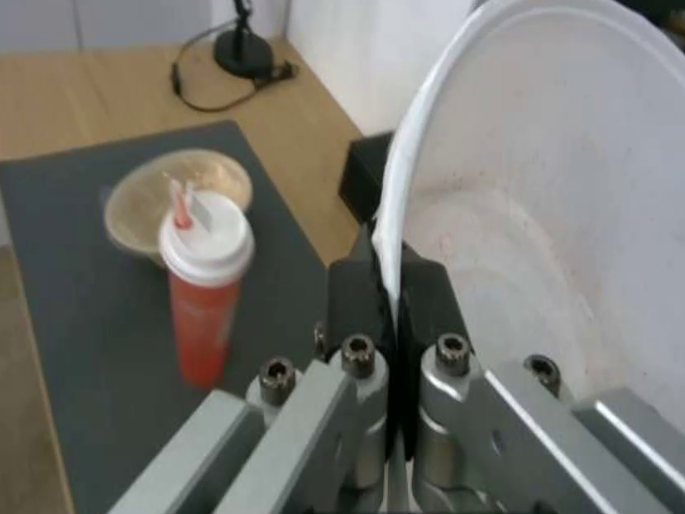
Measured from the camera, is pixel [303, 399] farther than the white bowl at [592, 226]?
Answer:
Nope
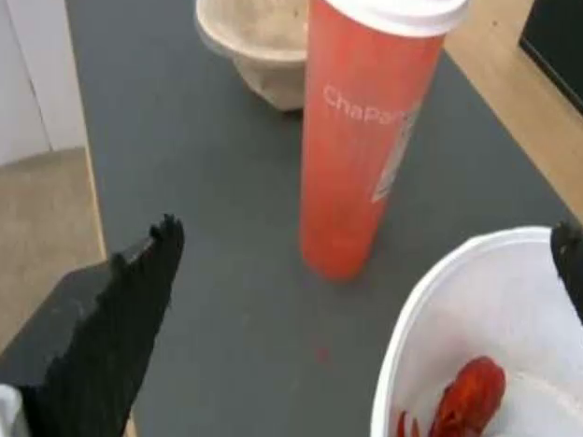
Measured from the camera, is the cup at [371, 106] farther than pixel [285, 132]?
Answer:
Nope
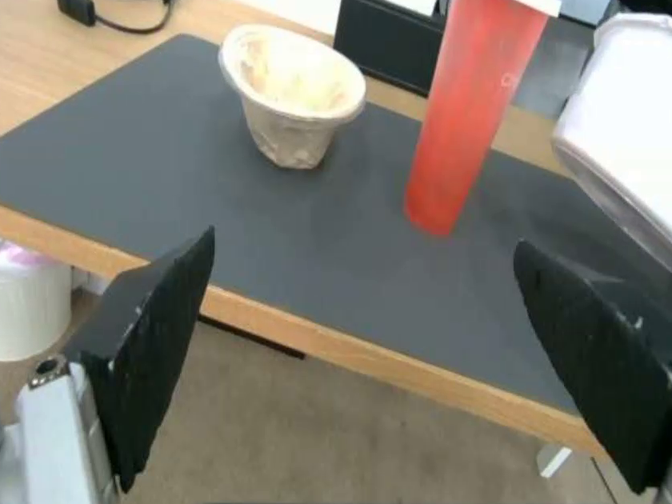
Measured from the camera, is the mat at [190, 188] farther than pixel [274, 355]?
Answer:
Nope
